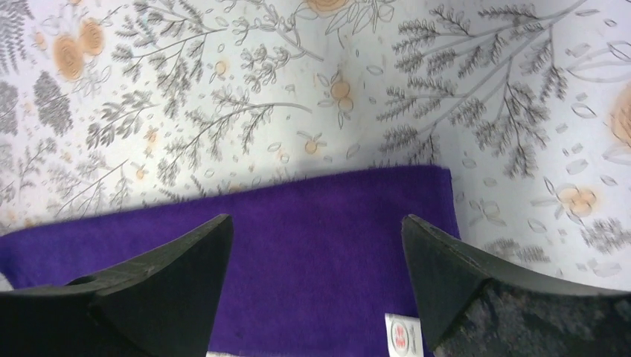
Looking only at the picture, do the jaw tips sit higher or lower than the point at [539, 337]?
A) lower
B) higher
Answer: B
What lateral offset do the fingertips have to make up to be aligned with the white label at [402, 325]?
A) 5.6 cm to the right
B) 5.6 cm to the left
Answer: A
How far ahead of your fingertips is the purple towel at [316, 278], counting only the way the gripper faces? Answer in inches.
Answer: 0.6 in
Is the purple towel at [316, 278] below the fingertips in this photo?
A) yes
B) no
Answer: A
